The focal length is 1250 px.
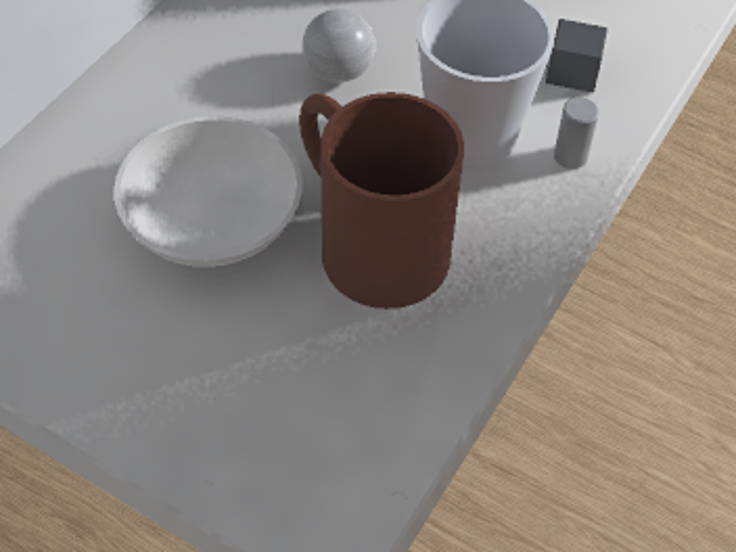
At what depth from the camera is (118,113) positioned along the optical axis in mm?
716

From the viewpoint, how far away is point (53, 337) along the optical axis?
0.628 meters

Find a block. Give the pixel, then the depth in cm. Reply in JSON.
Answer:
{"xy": [576, 55], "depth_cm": 71.3}

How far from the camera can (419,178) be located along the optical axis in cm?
65.2

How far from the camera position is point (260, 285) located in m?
0.649

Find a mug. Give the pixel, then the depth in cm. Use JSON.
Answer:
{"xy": [385, 157], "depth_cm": 64.5}

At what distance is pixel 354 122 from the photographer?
61.4 centimetres

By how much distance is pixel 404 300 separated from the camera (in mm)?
638

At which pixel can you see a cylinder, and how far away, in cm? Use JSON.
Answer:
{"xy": [576, 132], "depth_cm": 67.4}

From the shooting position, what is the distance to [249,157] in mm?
684

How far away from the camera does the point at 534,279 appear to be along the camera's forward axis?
65.5 centimetres
